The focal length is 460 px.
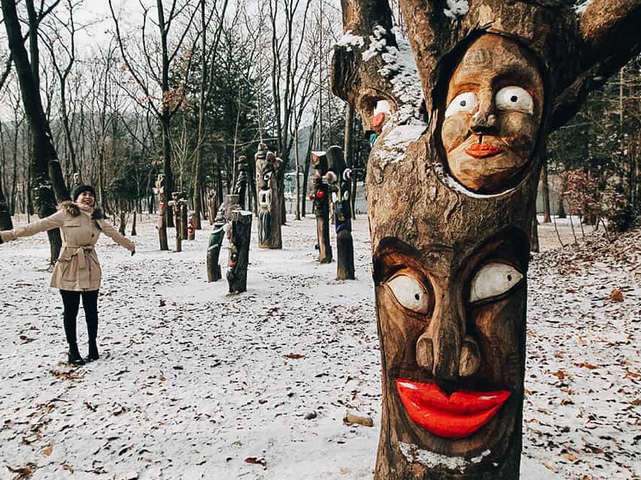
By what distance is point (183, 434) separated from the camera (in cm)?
360

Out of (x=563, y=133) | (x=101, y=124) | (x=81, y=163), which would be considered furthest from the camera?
(x=81, y=163)

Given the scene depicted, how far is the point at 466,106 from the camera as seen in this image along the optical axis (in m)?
1.95

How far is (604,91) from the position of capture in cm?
1967

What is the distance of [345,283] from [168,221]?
14906 millimetres

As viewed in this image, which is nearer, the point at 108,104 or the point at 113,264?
the point at 113,264

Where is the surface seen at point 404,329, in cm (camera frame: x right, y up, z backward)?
(36, -40, -207)

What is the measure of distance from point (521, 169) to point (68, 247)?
4.57m

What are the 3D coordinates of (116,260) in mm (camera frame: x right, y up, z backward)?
(-5667, -565, -12121)

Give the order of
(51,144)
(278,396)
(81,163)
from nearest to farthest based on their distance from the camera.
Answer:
(278,396)
(51,144)
(81,163)

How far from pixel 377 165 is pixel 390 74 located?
510 mm

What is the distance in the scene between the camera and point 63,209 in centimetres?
484

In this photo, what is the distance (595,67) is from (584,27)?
0.72 metres

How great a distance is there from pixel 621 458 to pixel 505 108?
9.68 ft

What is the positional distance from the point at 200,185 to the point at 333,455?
26275 millimetres

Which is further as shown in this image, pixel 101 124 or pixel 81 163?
pixel 81 163

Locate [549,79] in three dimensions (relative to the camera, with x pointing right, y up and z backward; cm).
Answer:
(93, 66, -197)

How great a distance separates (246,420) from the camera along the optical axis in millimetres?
3851

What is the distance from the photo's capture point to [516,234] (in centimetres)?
197

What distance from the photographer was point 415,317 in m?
2.05

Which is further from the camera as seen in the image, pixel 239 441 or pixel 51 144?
pixel 51 144

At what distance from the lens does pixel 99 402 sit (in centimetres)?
406

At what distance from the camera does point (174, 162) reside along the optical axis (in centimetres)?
2717
